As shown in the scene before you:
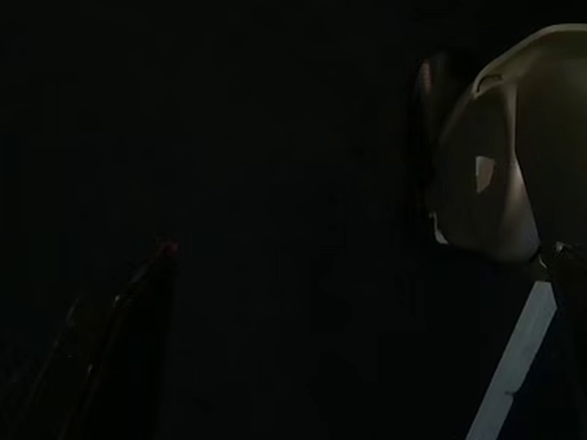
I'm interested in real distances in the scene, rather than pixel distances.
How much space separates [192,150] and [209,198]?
0.156 ft

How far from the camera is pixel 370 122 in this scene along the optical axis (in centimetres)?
58.3

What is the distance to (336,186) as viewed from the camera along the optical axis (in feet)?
1.966

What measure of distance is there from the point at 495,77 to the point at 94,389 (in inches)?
9.02

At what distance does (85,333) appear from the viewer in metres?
0.081

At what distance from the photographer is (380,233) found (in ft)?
2.005

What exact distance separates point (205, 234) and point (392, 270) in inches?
7.23

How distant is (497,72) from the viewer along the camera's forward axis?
0.261 metres

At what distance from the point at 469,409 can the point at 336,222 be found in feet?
0.831

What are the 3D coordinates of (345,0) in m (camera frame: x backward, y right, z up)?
(-0.557, 0.047, 0.194)

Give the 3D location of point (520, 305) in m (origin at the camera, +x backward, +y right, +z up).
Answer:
(-0.635, 0.231, -0.087)

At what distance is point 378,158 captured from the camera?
1.943 feet

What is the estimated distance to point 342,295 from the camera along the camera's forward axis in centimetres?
62.5

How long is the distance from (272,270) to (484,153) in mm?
385

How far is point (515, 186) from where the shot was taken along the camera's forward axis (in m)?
0.215

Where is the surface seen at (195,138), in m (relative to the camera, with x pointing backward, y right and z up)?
(-0.585, -0.088, 0.075)

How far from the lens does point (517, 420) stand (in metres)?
0.692
